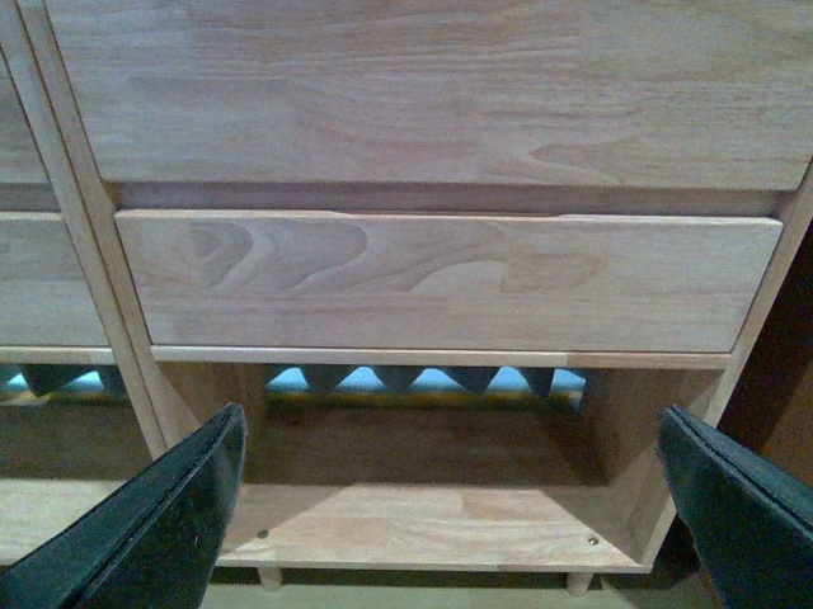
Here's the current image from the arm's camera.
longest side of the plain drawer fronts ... 55.3 cm.
